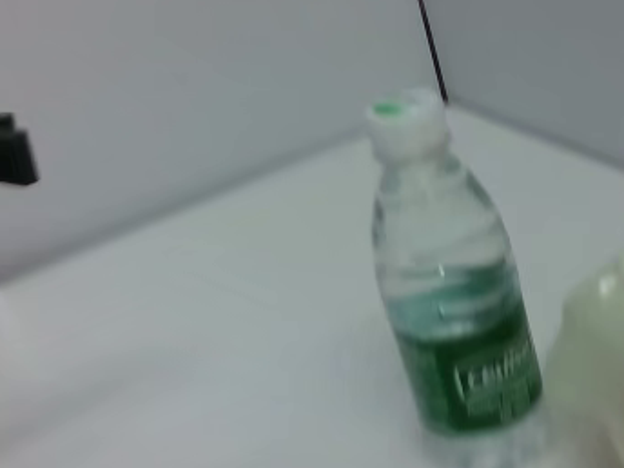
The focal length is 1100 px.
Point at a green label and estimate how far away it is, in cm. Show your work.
Position in the image: (477, 380)
Endpoints: (413, 389), (536, 356)
Span in pixels = sqrt((536 - 413)^2 + (389 - 356)^2) = 127 px
Actual span: about 5.6 cm
Depth = focal length * actual span / span in pixels = 1100 * 5.6 / 127 = 48.5 cm
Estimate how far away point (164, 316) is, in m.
0.715
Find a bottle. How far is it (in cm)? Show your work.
Position in the image: (448, 280)
Endpoints: (383, 302), (516, 267)
Span in pixels = sqrt((516 - 383)^2 + (302 - 267)^2) = 138 px
Actual span: about 5.9 cm
Depth = focal length * actual span / span in pixels = 1100 * 5.9 / 138 = 47.0 cm
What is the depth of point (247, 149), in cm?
89.4
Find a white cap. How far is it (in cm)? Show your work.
Position in the image: (405, 124)
Endpoints: (370, 136), (444, 114)
Span in pixels = sqrt((444 - 370)^2 + (136 - 114)^2) = 77 px
Actual span: about 3.1 cm
Depth = focal length * actual span / span in pixels = 1100 * 3.1 / 77 = 44.3 cm
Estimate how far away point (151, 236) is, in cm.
84.0
